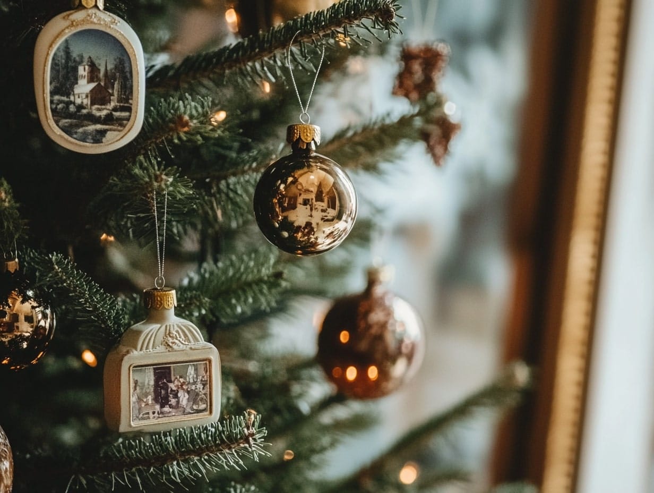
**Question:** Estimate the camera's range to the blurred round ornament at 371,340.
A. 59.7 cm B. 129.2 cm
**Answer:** A. 59.7 cm

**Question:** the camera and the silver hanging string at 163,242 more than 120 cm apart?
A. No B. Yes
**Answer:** A. No

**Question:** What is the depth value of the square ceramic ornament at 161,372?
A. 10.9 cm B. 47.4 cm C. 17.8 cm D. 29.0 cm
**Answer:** B. 47.4 cm

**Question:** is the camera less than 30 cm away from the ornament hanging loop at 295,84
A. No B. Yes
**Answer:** A. No

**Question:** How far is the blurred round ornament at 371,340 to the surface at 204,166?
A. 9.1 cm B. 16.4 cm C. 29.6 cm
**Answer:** B. 16.4 cm

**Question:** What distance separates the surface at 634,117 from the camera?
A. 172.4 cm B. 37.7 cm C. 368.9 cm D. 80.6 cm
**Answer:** D. 80.6 cm

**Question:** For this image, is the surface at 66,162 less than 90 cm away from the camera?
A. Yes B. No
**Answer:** A. Yes

